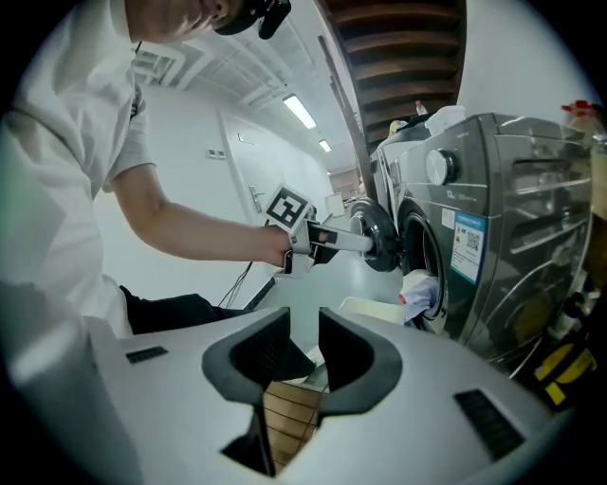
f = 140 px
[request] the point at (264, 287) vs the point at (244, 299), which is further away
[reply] the point at (264, 287)
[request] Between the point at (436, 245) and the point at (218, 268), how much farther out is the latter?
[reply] roughly 768 millimeters
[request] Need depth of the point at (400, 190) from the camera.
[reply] roughly 456 millimeters
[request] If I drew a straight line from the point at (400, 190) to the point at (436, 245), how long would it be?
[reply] roughly 268 millimeters
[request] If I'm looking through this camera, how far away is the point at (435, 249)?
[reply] roughly 285 millimeters
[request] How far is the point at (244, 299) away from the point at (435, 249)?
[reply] roughly 1374 millimeters
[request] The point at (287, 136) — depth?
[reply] roughly 2713 millimeters
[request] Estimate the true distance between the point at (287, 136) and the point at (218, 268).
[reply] roughly 3007 millimeters
